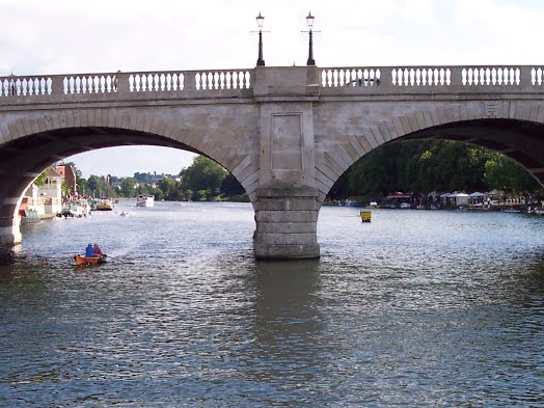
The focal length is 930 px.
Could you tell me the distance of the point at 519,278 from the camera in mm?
31720

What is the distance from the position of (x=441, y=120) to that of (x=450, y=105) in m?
0.67

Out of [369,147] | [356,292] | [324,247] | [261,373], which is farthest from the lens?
[324,247]

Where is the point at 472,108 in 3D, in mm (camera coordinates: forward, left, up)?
(35831, -7748, 3674)

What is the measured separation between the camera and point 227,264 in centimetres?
3820

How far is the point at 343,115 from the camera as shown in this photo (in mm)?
35834

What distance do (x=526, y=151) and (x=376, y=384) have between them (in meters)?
31.6

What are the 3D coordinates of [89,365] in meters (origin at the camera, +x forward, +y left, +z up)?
(17.02, 3.36, -2.99)

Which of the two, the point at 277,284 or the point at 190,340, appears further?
the point at 277,284

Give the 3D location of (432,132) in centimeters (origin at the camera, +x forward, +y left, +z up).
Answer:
(4073, -704, 313)

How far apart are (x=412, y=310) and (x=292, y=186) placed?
11.9 m

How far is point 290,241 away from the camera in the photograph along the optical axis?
34966 millimetres

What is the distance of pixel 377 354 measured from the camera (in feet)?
58.3

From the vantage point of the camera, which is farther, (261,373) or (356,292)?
(356,292)

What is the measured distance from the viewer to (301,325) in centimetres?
2119

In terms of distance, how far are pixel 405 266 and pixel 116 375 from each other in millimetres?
22487

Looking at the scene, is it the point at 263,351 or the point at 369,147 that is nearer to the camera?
the point at 263,351

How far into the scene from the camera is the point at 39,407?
13.9 metres

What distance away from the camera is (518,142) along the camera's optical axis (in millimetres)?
43332

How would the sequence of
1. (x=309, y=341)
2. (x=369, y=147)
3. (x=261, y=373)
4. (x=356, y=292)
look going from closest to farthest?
(x=261, y=373)
(x=309, y=341)
(x=356, y=292)
(x=369, y=147)

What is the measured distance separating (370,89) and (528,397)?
22.7 m

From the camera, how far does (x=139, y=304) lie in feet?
84.2

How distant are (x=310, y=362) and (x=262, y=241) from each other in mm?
18462
